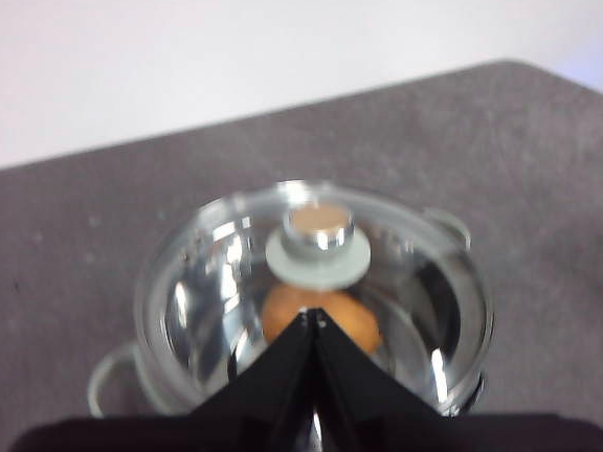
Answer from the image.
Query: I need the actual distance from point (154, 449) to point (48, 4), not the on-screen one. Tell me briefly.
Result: 70.1 centimetres
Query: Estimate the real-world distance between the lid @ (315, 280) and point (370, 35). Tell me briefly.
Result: About 67.9 centimetres apart.
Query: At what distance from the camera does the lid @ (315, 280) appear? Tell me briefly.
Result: 29.3 centimetres.
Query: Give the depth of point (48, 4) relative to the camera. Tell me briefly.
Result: Somewhere near 60.9 centimetres.
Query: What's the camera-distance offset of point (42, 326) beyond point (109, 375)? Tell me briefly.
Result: Around 18.2 centimetres, I think.
